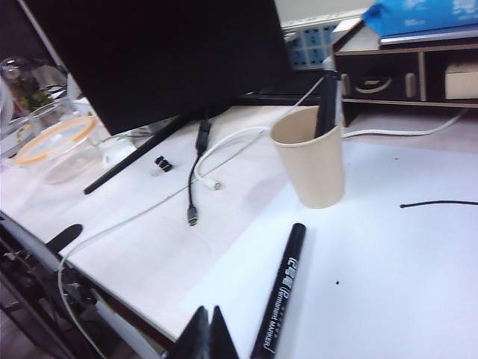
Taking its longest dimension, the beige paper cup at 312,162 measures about 108 mm.
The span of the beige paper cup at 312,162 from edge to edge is 62 mm.
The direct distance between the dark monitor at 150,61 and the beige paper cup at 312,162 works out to 368 mm.
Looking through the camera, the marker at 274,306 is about 280 mm away.
